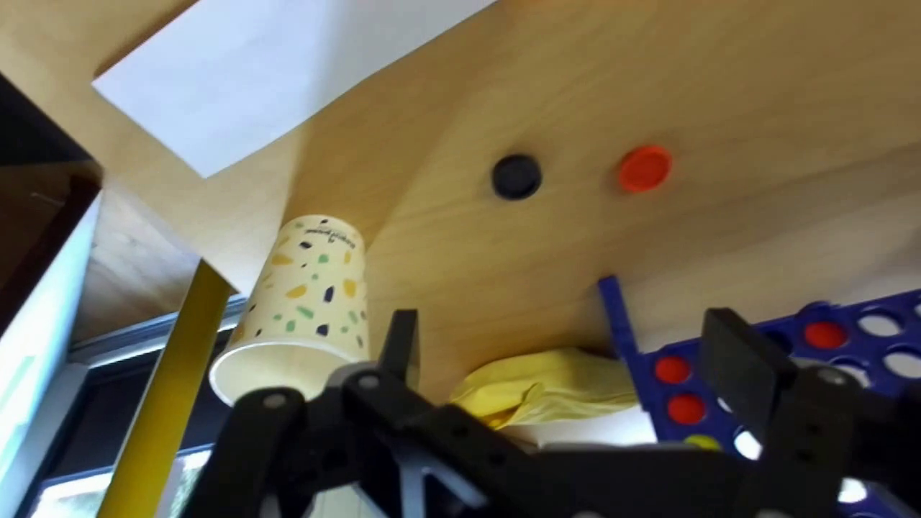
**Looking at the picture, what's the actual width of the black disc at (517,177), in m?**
roughly 0.031 m

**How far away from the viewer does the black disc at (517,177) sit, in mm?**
Roughly 325 mm from the viewpoint.

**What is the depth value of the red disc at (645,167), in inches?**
About 12.9 in.

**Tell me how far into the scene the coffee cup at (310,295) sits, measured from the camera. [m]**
0.296 m, roughly.

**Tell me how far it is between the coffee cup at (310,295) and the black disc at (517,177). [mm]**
They're about 141 mm apart.

